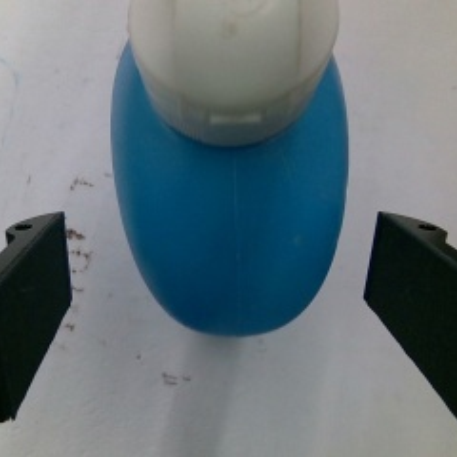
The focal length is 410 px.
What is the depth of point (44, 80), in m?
0.28
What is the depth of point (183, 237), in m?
0.09
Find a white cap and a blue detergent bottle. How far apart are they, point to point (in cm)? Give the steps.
White cap: at (231, 54), depth: about 5.9 cm
Blue detergent bottle: at (229, 134), depth: about 6.9 cm
Difference in the image plane: about 0.9 cm
Depth difference = 6.9 - 5.9 = 1.0 cm
Distance = sqrt(difference in the image plane^2 + depth difference^2) = sqrt(0.9^2 + 1.0^2) = 1.3 cm
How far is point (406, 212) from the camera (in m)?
0.24
